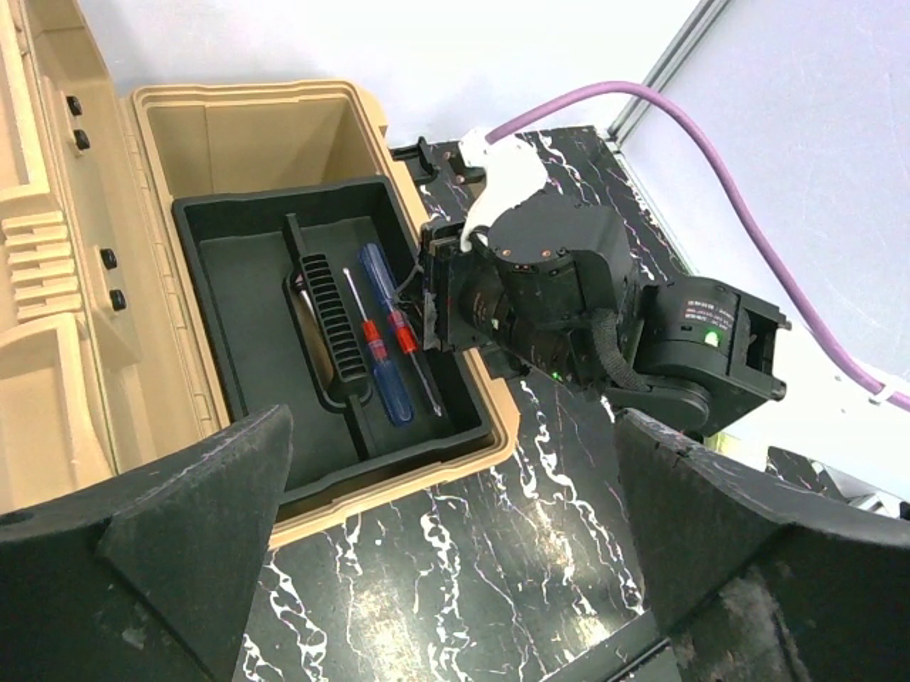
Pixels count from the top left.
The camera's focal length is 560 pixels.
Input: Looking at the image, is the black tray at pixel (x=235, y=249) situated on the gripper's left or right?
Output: left
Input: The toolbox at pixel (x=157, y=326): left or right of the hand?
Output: left
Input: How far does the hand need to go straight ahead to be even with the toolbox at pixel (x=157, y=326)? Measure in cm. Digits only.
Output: 19.5
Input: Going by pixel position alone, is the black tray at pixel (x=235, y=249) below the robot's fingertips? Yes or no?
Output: no
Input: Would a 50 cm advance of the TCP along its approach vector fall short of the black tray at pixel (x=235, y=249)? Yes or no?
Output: no
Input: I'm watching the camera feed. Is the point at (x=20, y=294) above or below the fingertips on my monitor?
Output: above
